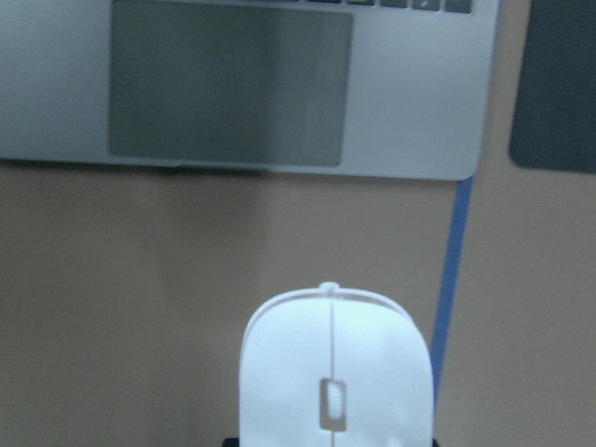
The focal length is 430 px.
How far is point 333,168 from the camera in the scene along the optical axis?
24.8 cm

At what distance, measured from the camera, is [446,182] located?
250 mm

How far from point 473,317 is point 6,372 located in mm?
284

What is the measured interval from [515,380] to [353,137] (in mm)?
186

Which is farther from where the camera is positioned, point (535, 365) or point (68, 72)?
point (535, 365)

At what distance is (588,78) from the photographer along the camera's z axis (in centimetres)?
25.3

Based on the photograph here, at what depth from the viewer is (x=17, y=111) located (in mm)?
227

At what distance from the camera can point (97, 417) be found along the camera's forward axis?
262 mm

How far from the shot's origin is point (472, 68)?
242 millimetres

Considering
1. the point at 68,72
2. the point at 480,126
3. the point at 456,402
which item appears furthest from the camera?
the point at 456,402

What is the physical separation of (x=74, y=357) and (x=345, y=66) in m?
0.230

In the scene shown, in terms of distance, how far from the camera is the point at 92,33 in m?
0.223

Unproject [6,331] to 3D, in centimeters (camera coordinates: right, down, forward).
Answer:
(-17.0, 6.2, 25.1)

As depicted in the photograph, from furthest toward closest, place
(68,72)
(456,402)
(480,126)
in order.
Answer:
(456,402)
(480,126)
(68,72)

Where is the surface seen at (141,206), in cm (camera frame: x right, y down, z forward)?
(-8.7, -1.1, 24.0)

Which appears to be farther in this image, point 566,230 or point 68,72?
point 566,230

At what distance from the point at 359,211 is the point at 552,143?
0.404 feet

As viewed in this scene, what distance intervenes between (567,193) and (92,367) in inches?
11.96

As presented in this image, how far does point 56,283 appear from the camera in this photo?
0.246 meters

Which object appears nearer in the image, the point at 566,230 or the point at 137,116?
the point at 137,116

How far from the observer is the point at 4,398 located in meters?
0.259

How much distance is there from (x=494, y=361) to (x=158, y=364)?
207 millimetres

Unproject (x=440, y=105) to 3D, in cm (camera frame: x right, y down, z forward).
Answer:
(8.0, -6.7, 24.3)
